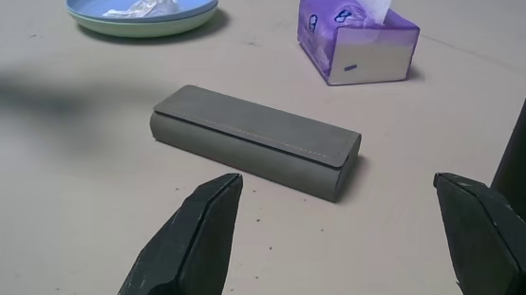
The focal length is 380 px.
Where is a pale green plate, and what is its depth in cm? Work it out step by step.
Position in the image: (121, 27)
Endpoints: (81, 26), (206, 21)
Span in the image = sqrt((206 - 81)^2 + (26 - 21)^2) = 125 px
Real span ≈ 14.6 cm
Depth = focal length * real span / span in the image = 380 * 14.6 / 125 = 44.4 cm
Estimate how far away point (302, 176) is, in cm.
25.2
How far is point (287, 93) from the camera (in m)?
0.37
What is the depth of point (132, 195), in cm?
24.0
